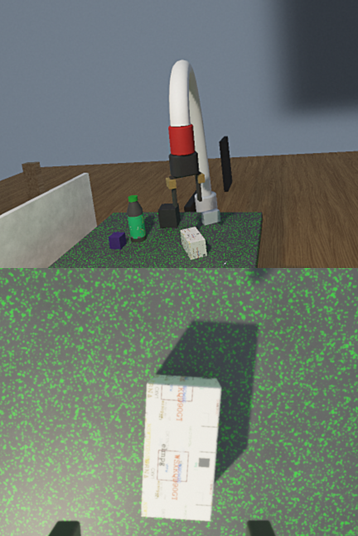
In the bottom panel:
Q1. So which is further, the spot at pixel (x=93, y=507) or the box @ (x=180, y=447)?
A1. The spot at pixel (x=93, y=507) is further.

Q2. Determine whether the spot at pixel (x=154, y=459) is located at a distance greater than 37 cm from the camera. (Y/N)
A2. N

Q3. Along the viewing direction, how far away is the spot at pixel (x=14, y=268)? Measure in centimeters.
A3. The spot at pixel (x=14, y=268) sits about 26.8 cm away.

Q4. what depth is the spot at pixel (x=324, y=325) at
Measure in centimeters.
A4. It's 26.6 cm away.

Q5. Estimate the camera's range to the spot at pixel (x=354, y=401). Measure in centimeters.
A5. Approximately 27.6 cm.

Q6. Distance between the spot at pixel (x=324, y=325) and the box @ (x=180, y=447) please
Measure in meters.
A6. 0.144 m or so.

